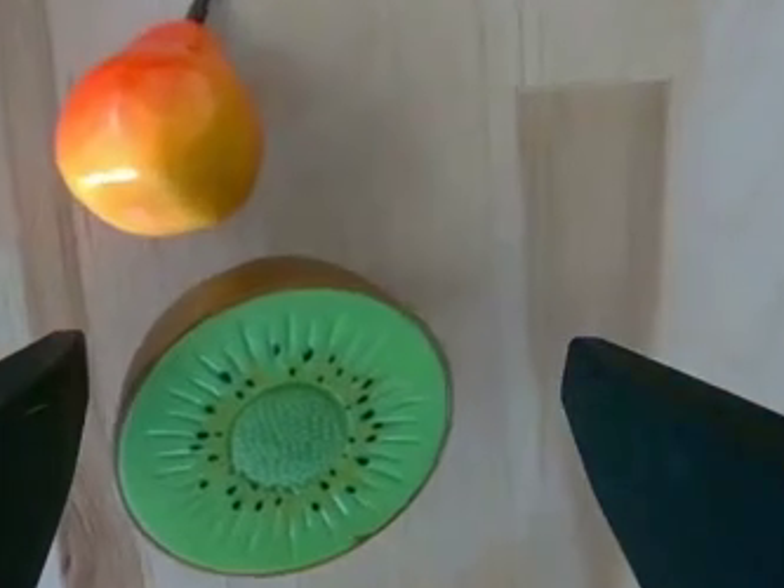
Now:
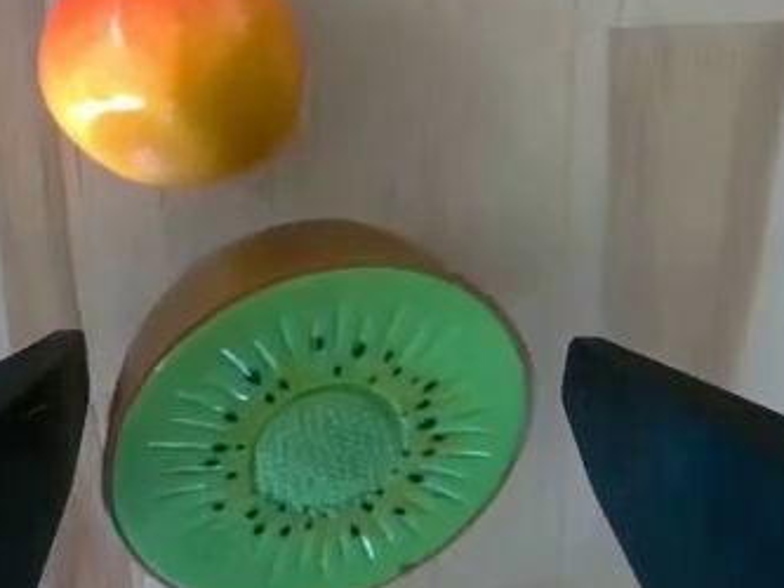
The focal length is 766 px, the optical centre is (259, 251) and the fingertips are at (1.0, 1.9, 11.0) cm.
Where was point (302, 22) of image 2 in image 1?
[262, 101]
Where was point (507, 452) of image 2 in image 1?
[437, 438]
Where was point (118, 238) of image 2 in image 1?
[120, 279]
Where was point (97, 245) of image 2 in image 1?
[103, 285]
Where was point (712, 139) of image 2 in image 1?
[609, 177]
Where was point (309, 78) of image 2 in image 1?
[269, 146]
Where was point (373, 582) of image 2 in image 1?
[334, 551]
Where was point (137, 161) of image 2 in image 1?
[133, 218]
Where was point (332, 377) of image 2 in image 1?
[288, 377]
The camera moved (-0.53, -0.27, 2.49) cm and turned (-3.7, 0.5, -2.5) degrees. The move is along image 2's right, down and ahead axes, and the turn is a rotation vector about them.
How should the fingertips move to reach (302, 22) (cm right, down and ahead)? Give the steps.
Same point in image 1: (262, 101)
Lens distortion: small
Without the rotation = (262, 101) rotated by (3.7, -0.5, 2.5) degrees = (263, 49)
Parallax in x = 263 − 302 = -39 px
Pixels from centre = 263 − 259 = 4 px
Depth = (focal length × move right − pixels from centre × move ahead) / parallax = (766 × (-0.53) − 4 × 2.49) / (-39) = (-405.98 − 9.96) / (-39) = -415.94 / (-39) = 10.7 cm
Right of the camera = (x − centre x) × depth / focal length = (302 − 259) × 10.7 / 766 = 0.6 cm
Down from the camera = (y − centre y) × depth / focal length = (22 − 251) × 10.7 / 766 = -3.2 cm
From the fingertips = (right, down, depth) − fingertips = (0.6, -3.2, 10.7) − (1.0, 1.9, 11.0) = (-0.4, -5.1, -0.3) cm
Is that point where the fingertips would close? no
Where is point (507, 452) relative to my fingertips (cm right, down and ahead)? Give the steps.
Same point in image 1: (437, 438)
Lens distortion: small
Without the rotation = (437, 438) rotated by (3.7, -0.5, 2.5) degrees = (420, 393)
Parallax in x = 420 − 507 = -87 px
Pixels from centre = 420 − 259 = 161 px
Depth = (focal length × move right − pixels from centre × move ahead) / parallax = (766 × (-0.53) − 161 × 2.49) / (-87) = (-405.98 − 400.89) / (-87) = -806.87 / (-87) = 9.3 cm
Right of the camera = (x − centre x) × depth / focal length = (507 − 259) × 9.3 / 766 = 3.0 cm
Down from the camera = (y − centre y) × depth / focal length = (452 − 251) × 9.3 / 766 = 2.4 cm
From the fingertips = (right, down, depth) − fingertips = (3.0, 2.4, 9.3) − (1.0, 1.9, 11.0) = (2.0, 0.5, -1.7) cm
Is that point where the fingertips would close? maybe
